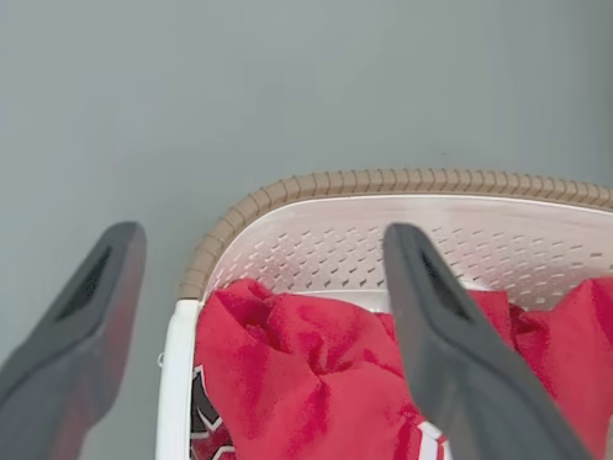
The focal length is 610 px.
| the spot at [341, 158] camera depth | 17.0 inches |
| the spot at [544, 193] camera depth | 11.8 inches |
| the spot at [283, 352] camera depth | 11.3 inches |
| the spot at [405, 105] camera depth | 18.3 inches |
